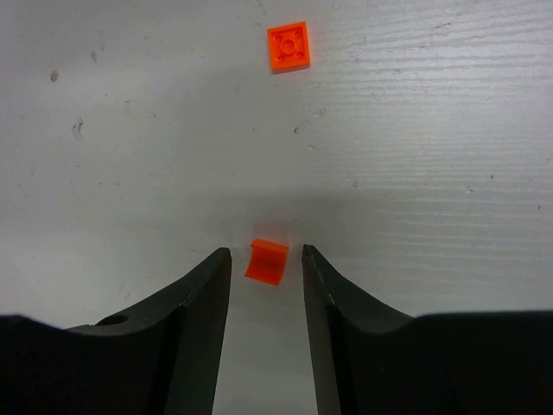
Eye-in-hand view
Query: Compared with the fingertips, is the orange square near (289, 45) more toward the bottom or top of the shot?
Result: Top.
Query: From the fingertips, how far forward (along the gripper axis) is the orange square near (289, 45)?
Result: 58 mm.
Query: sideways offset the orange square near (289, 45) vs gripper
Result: 10 mm right.
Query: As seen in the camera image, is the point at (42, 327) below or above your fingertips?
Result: Below.
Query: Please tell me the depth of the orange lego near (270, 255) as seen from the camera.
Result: 152 mm.
